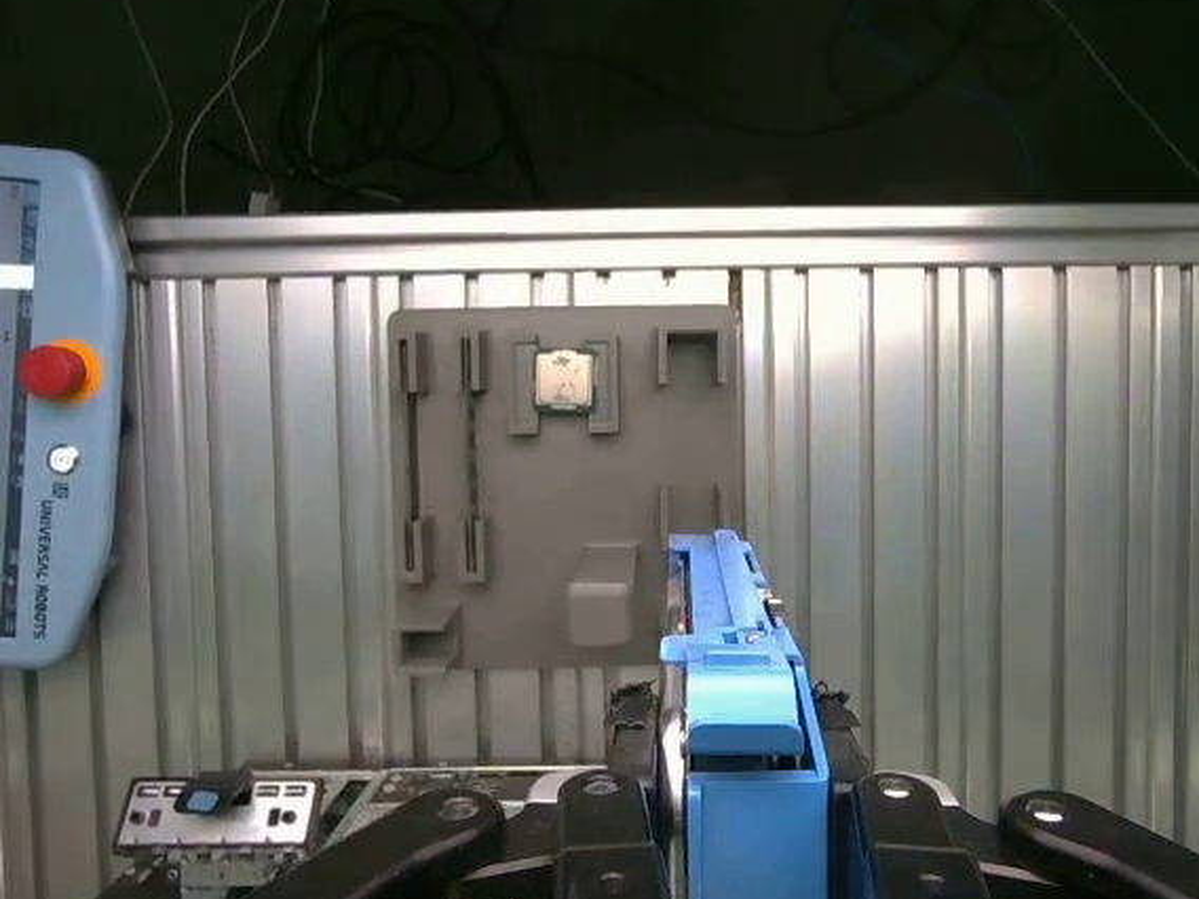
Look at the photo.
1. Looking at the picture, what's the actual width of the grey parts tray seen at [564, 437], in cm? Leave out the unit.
20.1
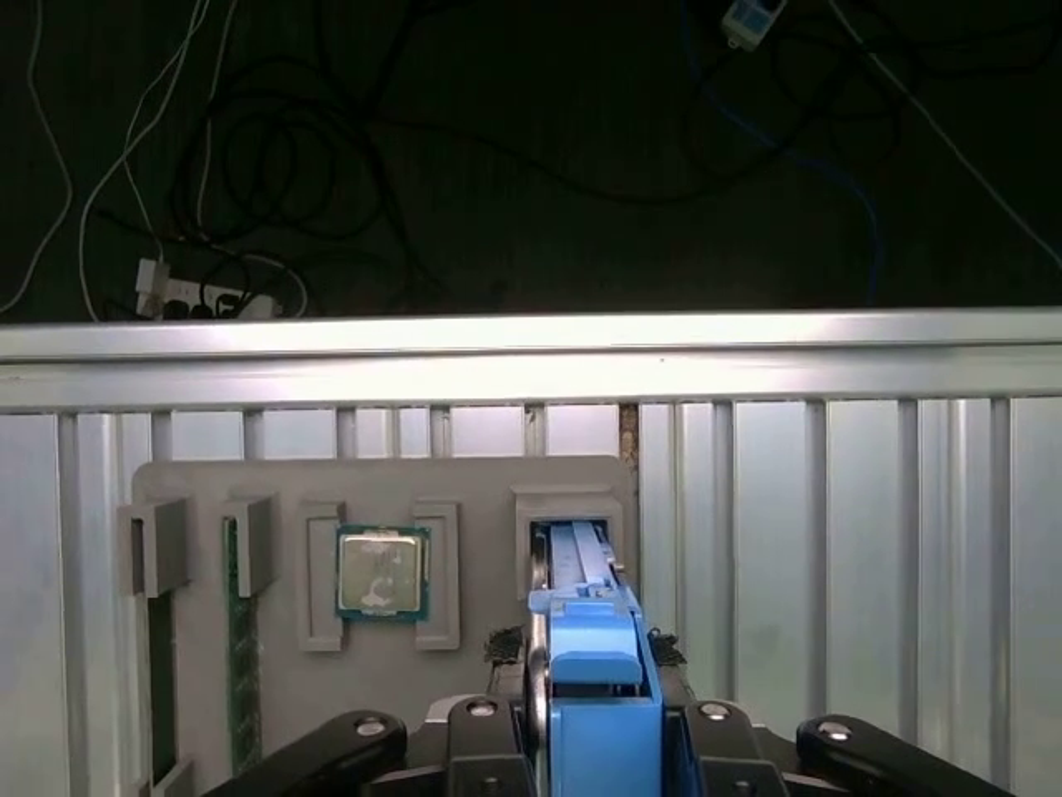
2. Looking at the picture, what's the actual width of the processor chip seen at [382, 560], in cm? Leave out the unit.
3.4
